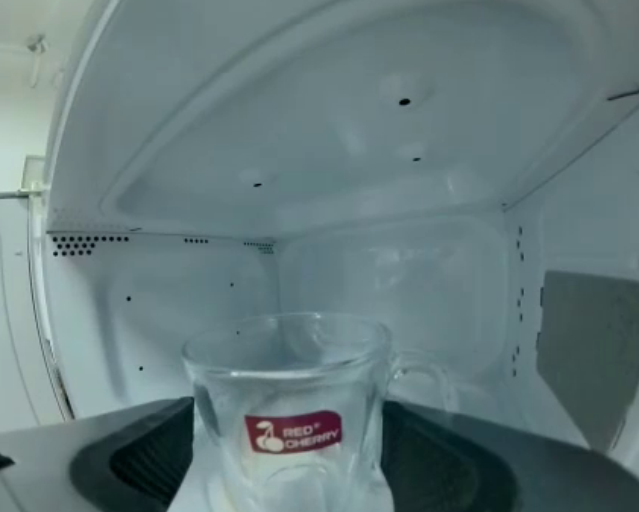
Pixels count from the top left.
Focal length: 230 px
| closer to viewer the spot at pixel <232, 249> vs the spot at pixel <97, 342> | The spot at pixel <97, 342> |
| depth to the spot at pixel <454, 286> | 22.0 centimetres |
| the spot at pixel <475, 157> distance from the spot at pixel <363, 277> | 16.8 centimetres |
| real distance the spot at pixel <232, 249> to the spot at pixel <188, 424> | 22.1 centimetres |
| viewer distance to the spot at pixel <363, 277> | 26.7 centimetres |
| distance between the spot at pixel <454, 286> and the spot at pixel <389, 230> | 8.9 centimetres |
| depth of the spot at pixel <389, 230> | 25.0 centimetres |
| depth to the spot at pixel <475, 157> | 13.1 centimetres |
